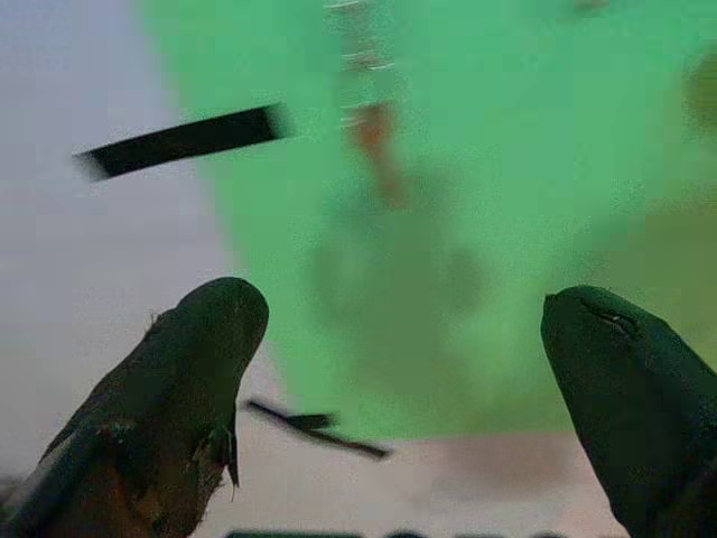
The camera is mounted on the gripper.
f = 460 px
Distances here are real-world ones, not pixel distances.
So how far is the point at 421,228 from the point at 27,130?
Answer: Roughly 19.4 cm.
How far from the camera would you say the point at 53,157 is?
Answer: The camera is 22.2 cm from the point at 53,157.
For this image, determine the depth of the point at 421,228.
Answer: It's roughly 23.5 cm from the lens.
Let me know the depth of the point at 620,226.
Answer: I'd say 22.9 cm.
